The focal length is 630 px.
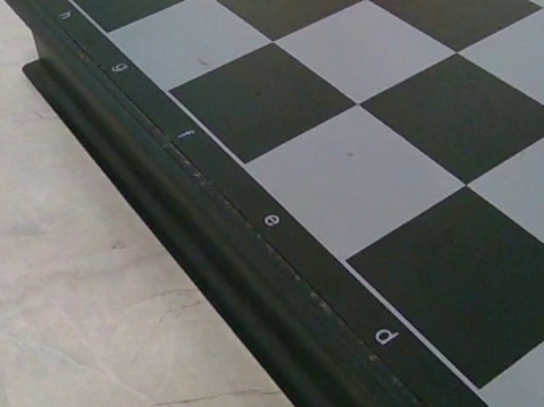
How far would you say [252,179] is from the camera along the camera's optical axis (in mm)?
164

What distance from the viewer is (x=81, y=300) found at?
186mm

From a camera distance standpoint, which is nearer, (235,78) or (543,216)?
(543,216)

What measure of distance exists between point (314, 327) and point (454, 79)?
0.096 m

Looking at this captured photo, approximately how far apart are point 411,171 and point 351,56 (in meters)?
0.052

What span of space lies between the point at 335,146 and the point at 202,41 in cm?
6.3

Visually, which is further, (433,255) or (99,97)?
(99,97)

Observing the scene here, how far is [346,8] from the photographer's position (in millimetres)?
219

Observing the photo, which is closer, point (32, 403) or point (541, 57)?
point (32, 403)

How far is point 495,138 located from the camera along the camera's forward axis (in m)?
0.177

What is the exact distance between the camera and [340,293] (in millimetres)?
142

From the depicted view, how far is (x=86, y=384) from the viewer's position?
6.57 inches

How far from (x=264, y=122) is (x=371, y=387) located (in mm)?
83

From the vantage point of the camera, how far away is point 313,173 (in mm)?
166

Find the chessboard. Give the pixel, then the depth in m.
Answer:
[356, 165], 0.169 m

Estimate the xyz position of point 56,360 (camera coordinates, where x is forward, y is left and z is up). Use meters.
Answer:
(0.171, 0.062, -0.045)

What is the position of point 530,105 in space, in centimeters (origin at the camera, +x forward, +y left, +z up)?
(18.6, -7.1, 2.7)

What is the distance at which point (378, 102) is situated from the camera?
187 millimetres
